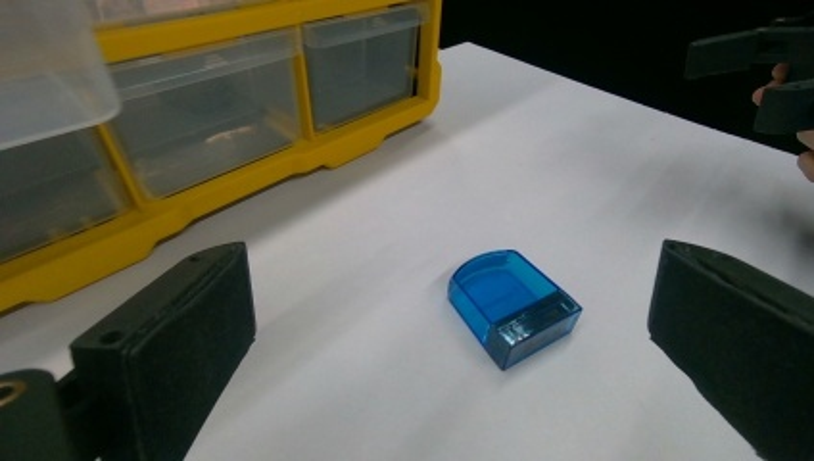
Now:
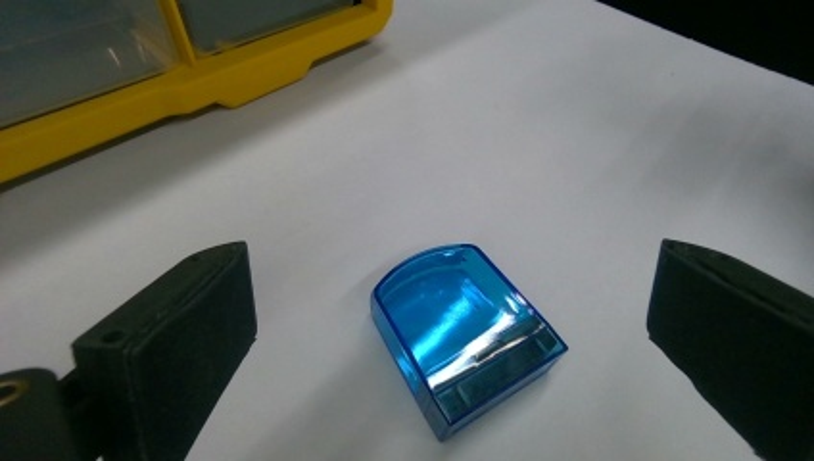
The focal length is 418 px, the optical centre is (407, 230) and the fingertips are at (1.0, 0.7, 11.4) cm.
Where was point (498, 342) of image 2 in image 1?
[537, 306]
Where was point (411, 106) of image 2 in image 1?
[457, 165]
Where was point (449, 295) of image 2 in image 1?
[502, 281]
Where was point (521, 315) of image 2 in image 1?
[550, 291]
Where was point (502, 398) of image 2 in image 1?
[541, 343]
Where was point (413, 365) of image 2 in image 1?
[485, 319]
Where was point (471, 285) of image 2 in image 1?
[515, 274]
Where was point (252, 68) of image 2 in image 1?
[348, 141]
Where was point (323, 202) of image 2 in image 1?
[404, 229]
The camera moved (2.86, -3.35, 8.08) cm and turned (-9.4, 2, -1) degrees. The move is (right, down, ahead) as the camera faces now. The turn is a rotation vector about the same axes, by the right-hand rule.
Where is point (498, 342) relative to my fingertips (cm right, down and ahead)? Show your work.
Match in image 1: (537, 306)
Lens distortion: small
Without the rotation = (537, 306) rotated by (9.4, -2, 1) degrees = (518, 238)
Disparity in y = 238 − 342 = -104 px
Pixels from centre = 238 − 230 = 8 px
Depth = (focal length × move down − pixels from centre × move ahead) ÷ disparity = (418 × (-3.35) − 8 × 8.08) ÷ (-104) = (-1400.3 − 64.64) ÷ (-104) = -1464.94 ÷ (-104) = 14.1 cm
Right of the camera = (x − centre x) × depth ÷ focal length = (498 − 407) × 14.1 ÷ 418 = 3.1 cm
Down from the camera = (y − centre y) × depth ÷ focal length = (342 − 230) × 14.1 ÷ 418 = 3.8 cm
Offset = (right, down, depth) − fingertips = (3.1, 3.8, 14.1) − (1.0, 0.7, 11.4) = (2.1, 3.1, 2.7) cm
Between the fingers? no
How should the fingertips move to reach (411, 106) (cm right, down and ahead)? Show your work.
Match in image 1: (457, 165)
Lens distortion: small
Without the rotation = (457, 165) rotated by (9.4, -2, 1) degrees = (446, 93)
Disparity in x = 446 − 411 = 35 px
Pixels from centre = 446 − 407 = 39 px
Depth = (focal length × move right − pixels from centre × move ahead) ÷ disparity = (418 × 2.86 − 39 × 8.08) ÷ 35 = (1195.48 − 315.12) ÷ 35 = 880.36 ÷ 35 = 25.2 cm
Right of the camera = (x − centre x) × depth ÷ focal length = (411 − 407) × 25.2 ÷ 418 = 0.2 cm
Down from the camera = (y − centre y) × depth ÷ focal length = (106 − 230) × 25.2 ÷ 418 = -7.5 cm
Offset = (right, down, depth) − fingertips = (0.2, -7.5, 25.2) − (1.0, 0.7, 11.4) = (-0.8, -8.2, 13.8) cm
Between the fingers? no
